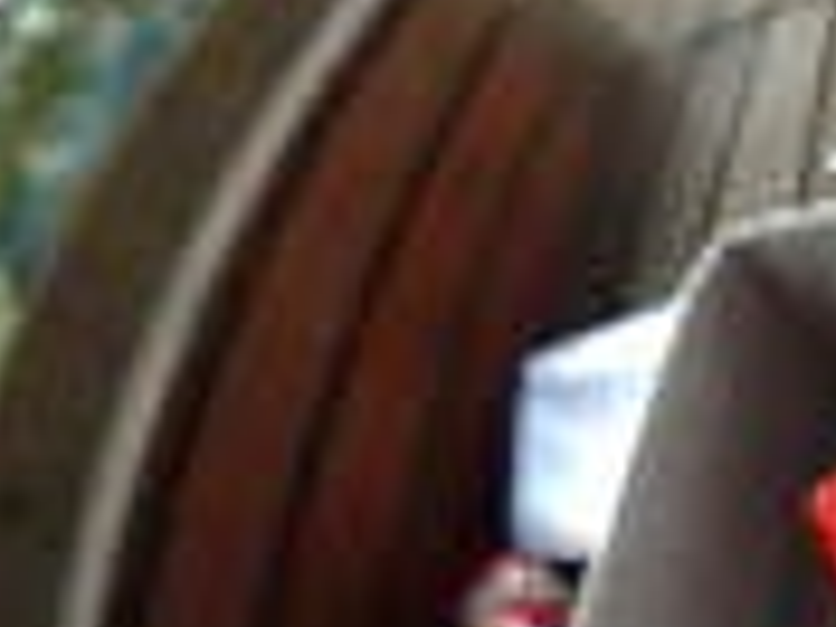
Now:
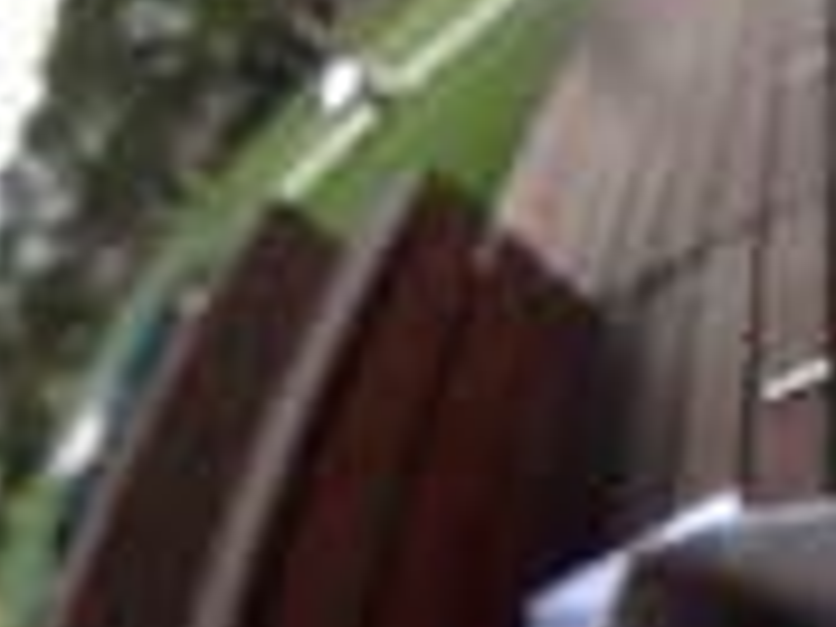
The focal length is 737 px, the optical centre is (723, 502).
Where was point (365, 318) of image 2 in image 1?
[379, 29]
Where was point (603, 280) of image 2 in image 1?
[650, 31]
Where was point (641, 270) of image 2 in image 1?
[694, 26]
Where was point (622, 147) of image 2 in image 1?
out of view
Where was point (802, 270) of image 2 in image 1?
out of view
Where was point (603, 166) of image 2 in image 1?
out of view
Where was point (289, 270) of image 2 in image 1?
out of view
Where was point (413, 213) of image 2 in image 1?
out of view
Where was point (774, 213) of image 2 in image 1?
out of view
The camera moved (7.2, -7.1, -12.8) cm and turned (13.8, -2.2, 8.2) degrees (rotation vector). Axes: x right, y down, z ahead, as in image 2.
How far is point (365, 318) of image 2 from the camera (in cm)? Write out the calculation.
In image 1: (379, 29)
Lens distortion: too large to triangulate
Depth ≈ 125.5 cm
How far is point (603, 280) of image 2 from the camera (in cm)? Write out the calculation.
In image 1: (650, 31)
Lens distortion: too large to triangulate
Depth ≈ 175.3 cm
